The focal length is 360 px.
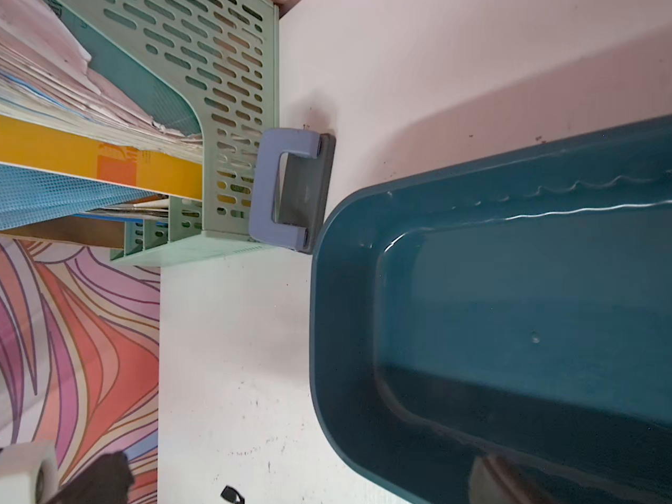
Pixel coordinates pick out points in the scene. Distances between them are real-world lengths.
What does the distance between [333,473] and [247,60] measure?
39.7cm

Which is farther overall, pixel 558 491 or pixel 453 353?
pixel 453 353

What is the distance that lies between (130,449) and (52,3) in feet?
2.079

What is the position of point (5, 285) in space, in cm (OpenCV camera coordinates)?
(-51.1, 4.9, 50.6)

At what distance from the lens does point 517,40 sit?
0.243 metres

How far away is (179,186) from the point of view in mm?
339

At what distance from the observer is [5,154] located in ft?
0.812

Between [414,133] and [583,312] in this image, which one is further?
[414,133]

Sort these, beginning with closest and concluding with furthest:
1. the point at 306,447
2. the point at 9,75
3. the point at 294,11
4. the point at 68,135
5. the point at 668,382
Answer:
the point at 668,382
the point at 9,75
the point at 68,135
the point at 306,447
the point at 294,11

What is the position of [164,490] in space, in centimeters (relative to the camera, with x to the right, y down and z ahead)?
(-29.3, 38.0, 56.2)

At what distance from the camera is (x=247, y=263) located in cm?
43.4

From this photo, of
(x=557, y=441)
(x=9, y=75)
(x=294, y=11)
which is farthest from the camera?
(x=294, y=11)

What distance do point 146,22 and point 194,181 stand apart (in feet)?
0.426

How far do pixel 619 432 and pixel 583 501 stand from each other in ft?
0.122

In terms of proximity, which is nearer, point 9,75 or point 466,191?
point 466,191

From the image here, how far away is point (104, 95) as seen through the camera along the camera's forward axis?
279 millimetres

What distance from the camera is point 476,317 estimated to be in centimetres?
24.0

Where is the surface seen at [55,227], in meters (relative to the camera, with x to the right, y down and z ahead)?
(-0.351, -0.028, 0.419)

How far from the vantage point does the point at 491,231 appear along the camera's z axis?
23.9 centimetres

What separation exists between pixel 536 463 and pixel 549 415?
0.027m

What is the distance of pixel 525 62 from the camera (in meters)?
0.238

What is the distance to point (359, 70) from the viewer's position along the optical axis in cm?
33.2

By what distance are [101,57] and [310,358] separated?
0.915 feet
